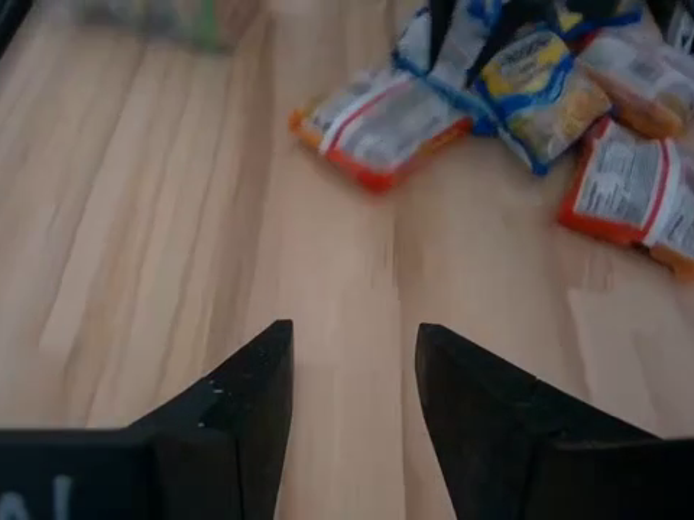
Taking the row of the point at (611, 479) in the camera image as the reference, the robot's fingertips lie above it.
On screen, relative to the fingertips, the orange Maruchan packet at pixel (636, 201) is higher.
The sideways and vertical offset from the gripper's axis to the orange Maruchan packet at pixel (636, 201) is 25.6 cm right and 2.8 cm down.
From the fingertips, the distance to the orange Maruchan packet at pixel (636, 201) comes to 38.8 cm.
